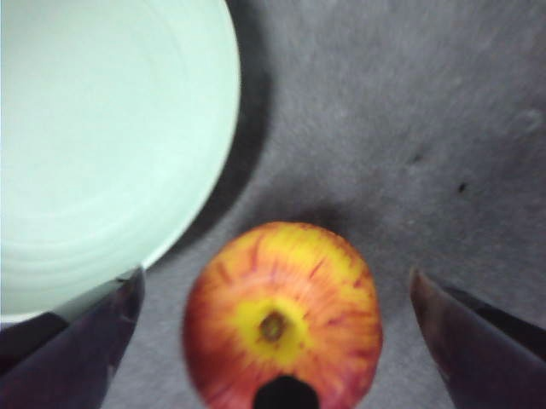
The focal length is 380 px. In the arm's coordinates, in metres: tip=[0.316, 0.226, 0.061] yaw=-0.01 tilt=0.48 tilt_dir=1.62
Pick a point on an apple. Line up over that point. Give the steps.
Apple: pixel (286, 311)
Going straight down, the gripper lands at: (279, 277)
Offset right in the picture ≈ 0.002 m
Offset up in the picture ≈ -0.009 m
Picture right, in the arm's axes = (cos(yaw), sin(yaw)) = (cos(-0.01), sin(-0.01)) = (1.000, -0.010)
Picture up, in the arm's axes = (-sin(yaw), cos(yaw)) = (0.010, 1.000)
Move = offset right * picture right + offset up * picture up = 0.002 * (1.000, -0.010) + (-0.009) * (0.010, 1.000) = (0.002, -0.009) m
Target = tip + move = (0.316, 0.226) + (0.002, -0.009) = (0.318, 0.217) m
Distance to move = sqrt(0.002^2 + (-0.009)^2) = 0.009 m
Lined up already (within 0.02 m)? 0.009 < 0.02, so yes
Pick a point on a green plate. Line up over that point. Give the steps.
Green plate: pixel (103, 145)
Going straight down, the gripper lands at: (279, 277)
Offset right in the picture ≈ -0.087 m
Offset up in the picture ≈ 0.059 m
Picture right, in the arm's axes = (cos(yaw), sin(yaw)) = (cos(-0.01), sin(-0.01)) = (1.000, -0.010)
Picture up, in the arm's axes = (-sin(yaw), cos(yaw)) = (0.010, 1.000)
Move = offset right * picture right + offset up * picture up = -0.087 * (1.000, -0.010) + 0.059 * (0.010, 1.000) = (-0.086, 0.060) m
Target = tip + move = (0.316, 0.226) + (-0.086, 0.060) = (0.230, 0.286) m
Distance to move = sqrt((-0.086)^2 + 0.060^2) = 0.105 m
Lined up already (within 0.02 m)? 0.105 >= 0.02, so no
